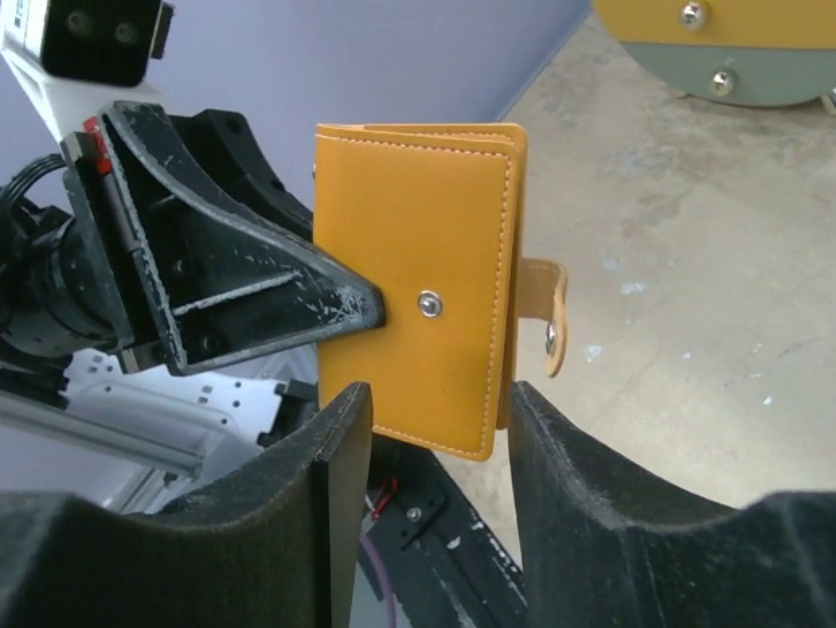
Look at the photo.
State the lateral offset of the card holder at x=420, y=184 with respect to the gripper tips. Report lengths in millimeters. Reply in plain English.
6 millimeters left, roughly.
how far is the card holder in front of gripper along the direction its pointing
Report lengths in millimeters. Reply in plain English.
About 63 millimeters.
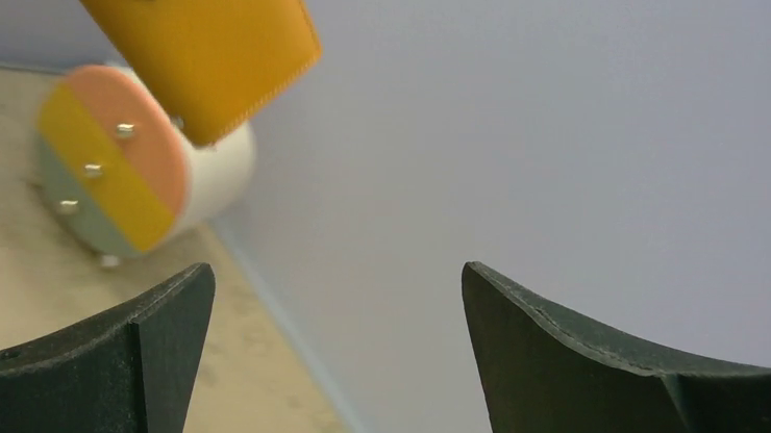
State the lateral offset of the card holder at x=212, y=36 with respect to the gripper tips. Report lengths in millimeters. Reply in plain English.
49 millimeters left, roughly.
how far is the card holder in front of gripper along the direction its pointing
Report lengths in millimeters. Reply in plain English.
About 84 millimeters.
